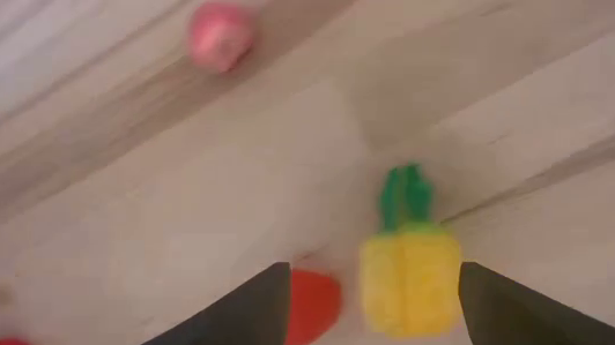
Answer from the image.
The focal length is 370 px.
Q1. What is the lateral distance, with direction, from the gripper tips to the yellow toy pineapple @ (410, 254), in centimeters? Just the number. Count right as positive.
A1. 1.8

Q2. What is the depth gap between the gripper fingertips and the yellow toy pineapple @ (410, 254), along the approach direction only, in centimeters? Just the number.
A2. 4.9

